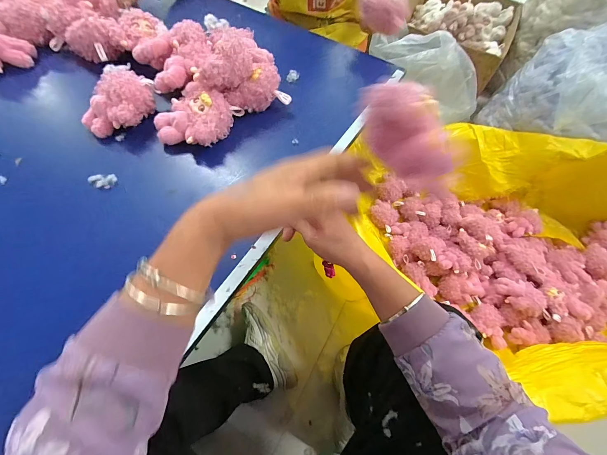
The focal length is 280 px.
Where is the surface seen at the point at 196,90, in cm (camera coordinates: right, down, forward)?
(-18.5, -23.6, 48.6)

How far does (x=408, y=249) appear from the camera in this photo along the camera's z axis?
94.8 cm

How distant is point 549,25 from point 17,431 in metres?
1.677

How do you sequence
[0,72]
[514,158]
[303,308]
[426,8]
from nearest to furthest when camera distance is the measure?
[0,72]
[303,308]
[514,158]
[426,8]

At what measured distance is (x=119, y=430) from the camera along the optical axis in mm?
199

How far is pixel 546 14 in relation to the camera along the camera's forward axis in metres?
1.065

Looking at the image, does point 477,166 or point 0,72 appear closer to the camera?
point 0,72

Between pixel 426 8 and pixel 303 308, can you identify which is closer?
pixel 303 308

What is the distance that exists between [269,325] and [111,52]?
2.394 feet

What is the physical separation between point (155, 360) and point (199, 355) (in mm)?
689

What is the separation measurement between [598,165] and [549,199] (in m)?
0.219

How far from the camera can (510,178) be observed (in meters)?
0.995

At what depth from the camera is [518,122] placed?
104.0cm

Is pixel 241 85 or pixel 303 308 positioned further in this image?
pixel 303 308

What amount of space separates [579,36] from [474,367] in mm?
1164

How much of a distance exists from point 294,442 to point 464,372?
0.628m

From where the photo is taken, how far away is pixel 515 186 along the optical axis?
3.148 ft

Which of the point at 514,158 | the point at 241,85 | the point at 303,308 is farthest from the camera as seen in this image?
the point at 514,158

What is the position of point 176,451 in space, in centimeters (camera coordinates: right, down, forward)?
(-22.6, 39.9, 50.2)

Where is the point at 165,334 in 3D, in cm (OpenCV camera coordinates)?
(-10.8, 8.5, 22.3)

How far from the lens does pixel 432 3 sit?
1322 mm

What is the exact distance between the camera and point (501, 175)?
3.268 ft

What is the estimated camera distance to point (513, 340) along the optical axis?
83.9cm
